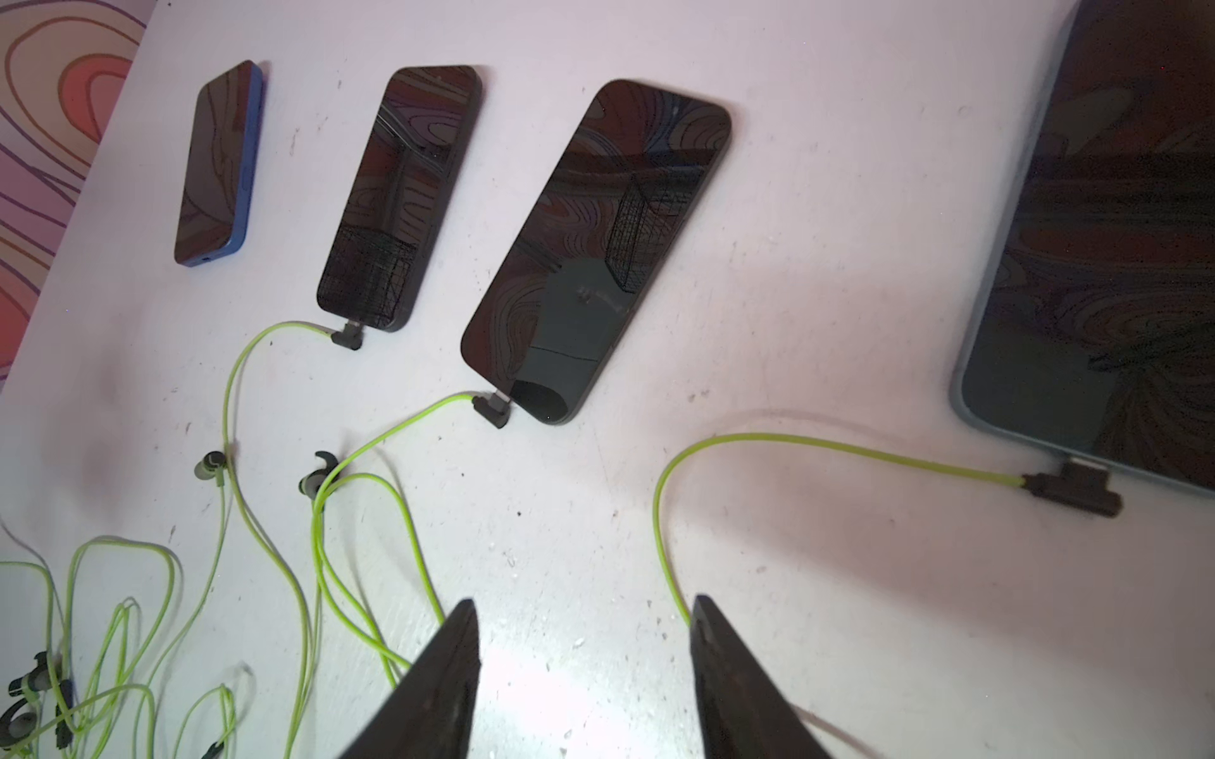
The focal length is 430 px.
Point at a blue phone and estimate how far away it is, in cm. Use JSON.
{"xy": [217, 193], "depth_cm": 31.9}
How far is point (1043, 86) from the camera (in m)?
0.150
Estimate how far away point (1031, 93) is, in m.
0.151
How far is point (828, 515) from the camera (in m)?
0.150
